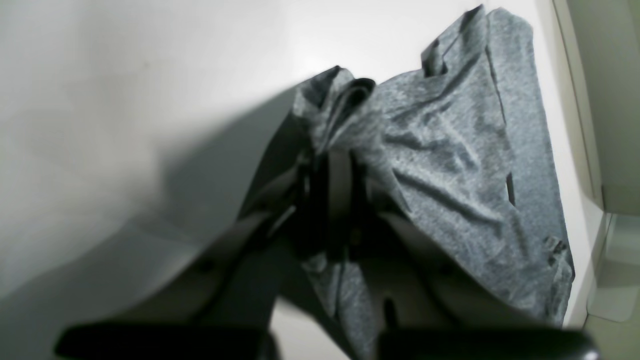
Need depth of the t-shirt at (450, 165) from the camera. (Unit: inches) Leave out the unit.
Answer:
10.5
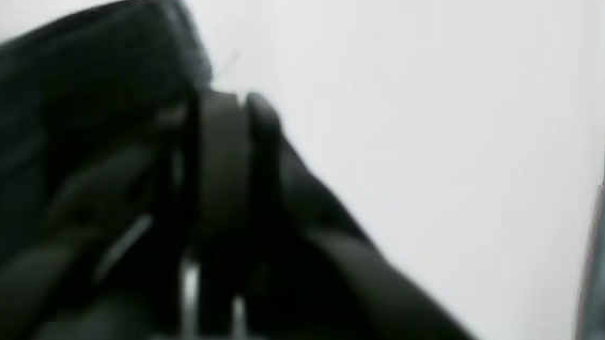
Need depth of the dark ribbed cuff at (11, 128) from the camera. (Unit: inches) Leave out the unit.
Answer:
4.7
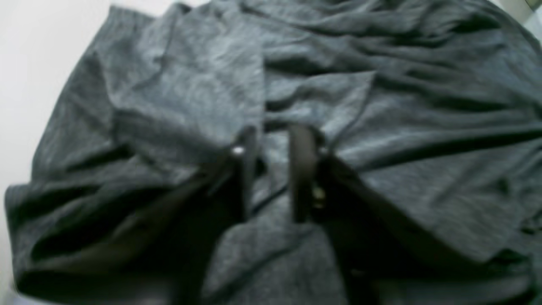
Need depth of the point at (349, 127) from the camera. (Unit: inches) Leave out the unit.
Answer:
7.7
